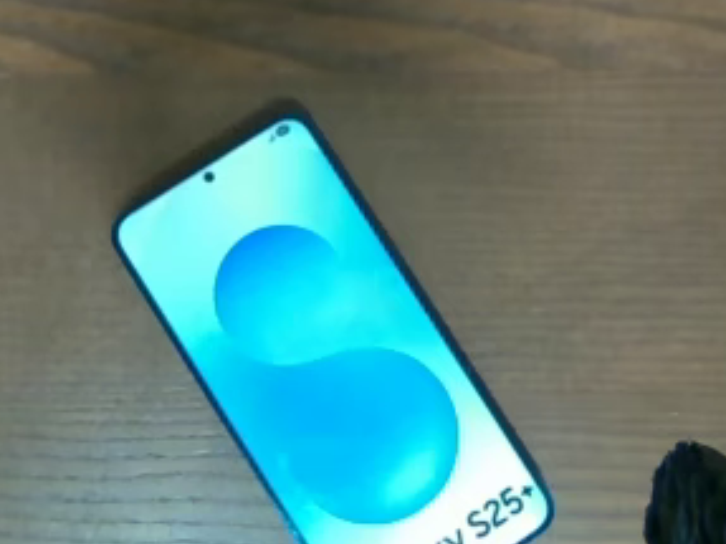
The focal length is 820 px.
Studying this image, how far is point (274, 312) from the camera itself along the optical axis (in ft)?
0.86

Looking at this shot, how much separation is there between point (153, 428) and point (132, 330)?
0.03m

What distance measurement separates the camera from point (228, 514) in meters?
0.27

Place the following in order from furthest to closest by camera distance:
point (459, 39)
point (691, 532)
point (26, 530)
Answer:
point (459, 39) → point (26, 530) → point (691, 532)

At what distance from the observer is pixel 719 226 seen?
0.960ft

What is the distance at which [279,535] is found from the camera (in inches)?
10.62

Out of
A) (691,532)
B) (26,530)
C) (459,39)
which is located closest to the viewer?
(691,532)

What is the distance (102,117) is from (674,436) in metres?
0.22

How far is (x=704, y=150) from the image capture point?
29.3 cm

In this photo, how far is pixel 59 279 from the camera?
10.32 inches

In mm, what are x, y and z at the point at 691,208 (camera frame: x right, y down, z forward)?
(113, -22, 292)

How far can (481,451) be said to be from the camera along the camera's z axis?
0.881 ft

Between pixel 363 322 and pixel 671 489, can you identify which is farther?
pixel 363 322

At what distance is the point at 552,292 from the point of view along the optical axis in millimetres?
284

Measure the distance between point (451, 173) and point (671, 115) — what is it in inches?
3.20

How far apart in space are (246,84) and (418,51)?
6.0 centimetres

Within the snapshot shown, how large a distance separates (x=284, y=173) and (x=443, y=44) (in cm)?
7.3

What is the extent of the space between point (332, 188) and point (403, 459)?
0.289ft

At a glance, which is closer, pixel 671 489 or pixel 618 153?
pixel 671 489

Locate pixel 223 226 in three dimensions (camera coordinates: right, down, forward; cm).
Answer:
(-4.5, -1.5, 26.1)

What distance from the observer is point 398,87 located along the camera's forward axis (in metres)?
0.28

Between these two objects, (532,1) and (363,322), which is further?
(532,1)

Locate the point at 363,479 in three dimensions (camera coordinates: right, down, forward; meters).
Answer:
(-0.001, 0.064, 0.264)
